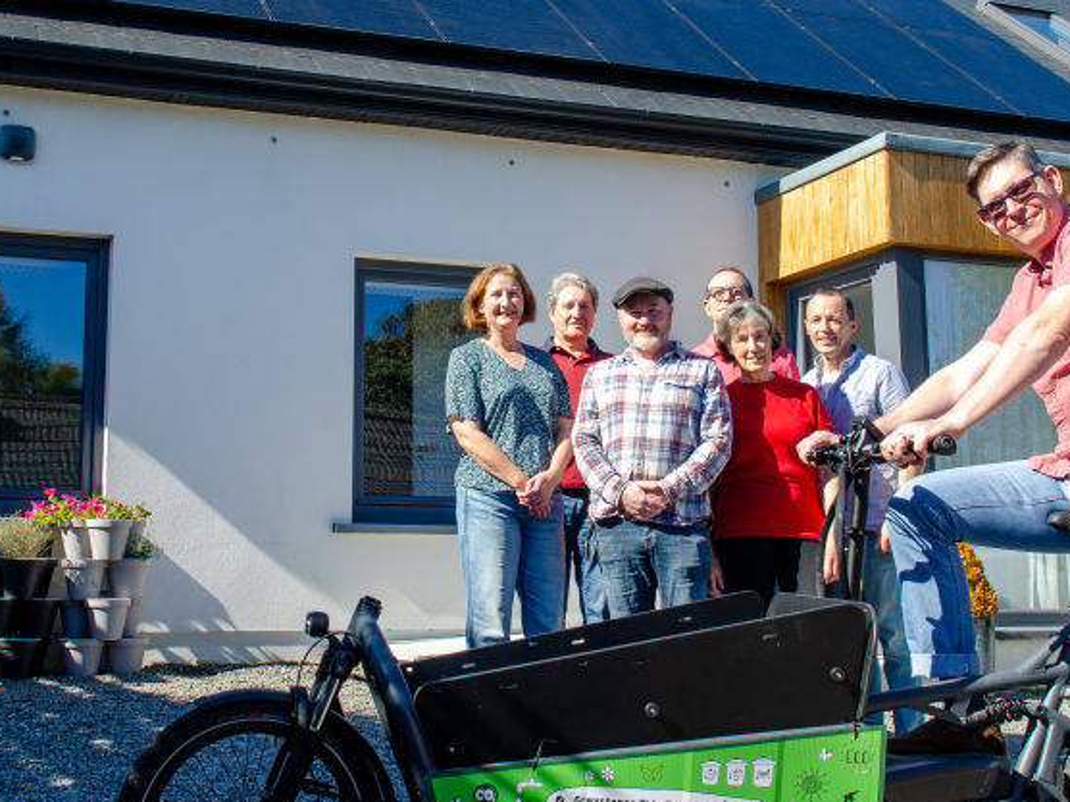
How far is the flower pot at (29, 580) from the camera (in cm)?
608.6
